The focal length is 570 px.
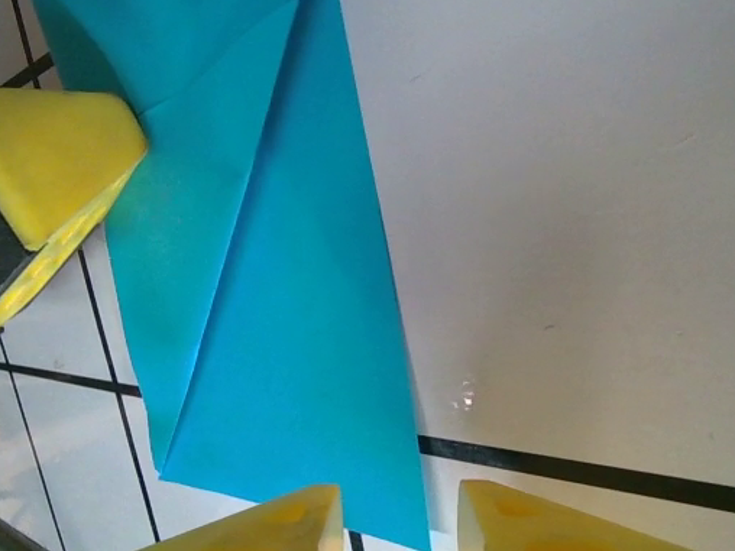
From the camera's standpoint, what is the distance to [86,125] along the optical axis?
13.1cm

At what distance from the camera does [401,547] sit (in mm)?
119

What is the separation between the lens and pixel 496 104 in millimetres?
85

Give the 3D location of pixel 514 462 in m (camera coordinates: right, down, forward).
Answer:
(0.025, 0.032, 0.096)

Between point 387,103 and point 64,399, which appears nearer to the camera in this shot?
point 387,103

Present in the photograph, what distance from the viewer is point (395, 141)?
98 mm

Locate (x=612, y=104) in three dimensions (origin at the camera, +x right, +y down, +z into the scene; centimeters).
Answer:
(3.2, -2.2, 7.5)

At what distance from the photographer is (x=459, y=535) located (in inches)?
3.53

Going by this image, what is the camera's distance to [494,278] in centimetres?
9.2

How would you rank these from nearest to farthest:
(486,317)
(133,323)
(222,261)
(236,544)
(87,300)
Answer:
1. (236,544)
2. (486,317)
3. (222,261)
4. (133,323)
5. (87,300)

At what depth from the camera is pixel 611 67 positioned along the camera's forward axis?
74 mm

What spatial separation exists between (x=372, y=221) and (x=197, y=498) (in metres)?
0.115

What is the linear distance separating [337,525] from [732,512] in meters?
0.057

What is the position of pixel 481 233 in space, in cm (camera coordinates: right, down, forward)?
(1.8, -0.7, 9.1)

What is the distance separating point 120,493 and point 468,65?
197mm

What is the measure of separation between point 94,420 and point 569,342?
18.3cm

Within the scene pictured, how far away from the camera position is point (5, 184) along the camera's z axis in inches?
4.53

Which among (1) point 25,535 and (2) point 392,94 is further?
(1) point 25,535

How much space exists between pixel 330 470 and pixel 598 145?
8.9cm

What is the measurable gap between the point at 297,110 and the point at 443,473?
7.4cm

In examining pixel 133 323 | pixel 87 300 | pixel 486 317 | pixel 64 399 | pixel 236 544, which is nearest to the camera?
pixel 236 544

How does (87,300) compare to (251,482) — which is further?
(87,300)

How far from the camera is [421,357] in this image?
0.343 ft
